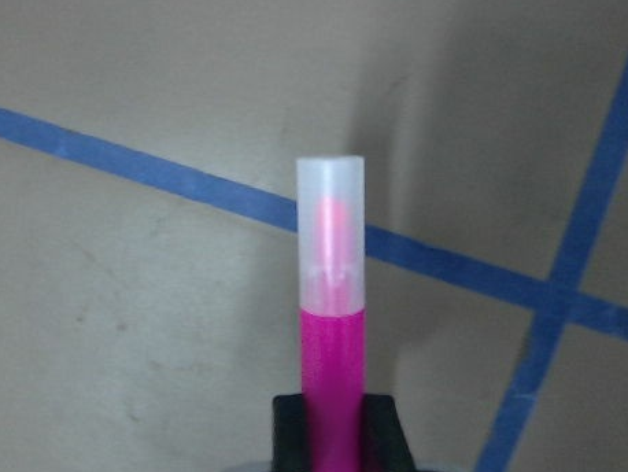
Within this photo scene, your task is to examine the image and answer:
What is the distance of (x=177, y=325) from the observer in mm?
215

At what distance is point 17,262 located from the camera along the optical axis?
0.214 m

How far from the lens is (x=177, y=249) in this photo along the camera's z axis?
0.211 meters

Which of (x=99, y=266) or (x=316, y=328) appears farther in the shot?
(x=99, y=266)

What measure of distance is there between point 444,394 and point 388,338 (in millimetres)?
26

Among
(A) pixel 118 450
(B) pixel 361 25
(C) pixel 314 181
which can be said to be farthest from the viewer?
(A) pixel 118 450

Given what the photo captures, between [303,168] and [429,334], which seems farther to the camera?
[429,334]

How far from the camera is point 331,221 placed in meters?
0.152

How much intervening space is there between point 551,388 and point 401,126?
0.322 ft

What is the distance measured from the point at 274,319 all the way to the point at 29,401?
0.301ft

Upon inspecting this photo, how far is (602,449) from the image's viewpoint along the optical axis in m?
0.215

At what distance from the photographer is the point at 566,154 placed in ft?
0.664

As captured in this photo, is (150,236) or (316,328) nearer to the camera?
(316,328)

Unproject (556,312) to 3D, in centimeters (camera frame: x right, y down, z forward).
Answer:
(7.7, 2.4, 20.9)

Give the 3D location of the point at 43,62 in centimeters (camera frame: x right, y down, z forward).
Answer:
(-9.0, -5.8, 20.5)

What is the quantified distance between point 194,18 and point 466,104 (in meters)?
0.092

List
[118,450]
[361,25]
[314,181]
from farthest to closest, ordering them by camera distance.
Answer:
[118,450] → [361,25] → [314,181]

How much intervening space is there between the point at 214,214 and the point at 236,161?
19 mm

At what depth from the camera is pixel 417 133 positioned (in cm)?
20.3

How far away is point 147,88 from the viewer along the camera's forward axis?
8.06 inches

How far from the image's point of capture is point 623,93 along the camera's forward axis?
19.9 cm

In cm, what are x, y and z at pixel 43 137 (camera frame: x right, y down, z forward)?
(-9.1, -3.3, 20.8)

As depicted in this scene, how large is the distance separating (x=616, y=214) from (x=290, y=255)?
0.341 feet
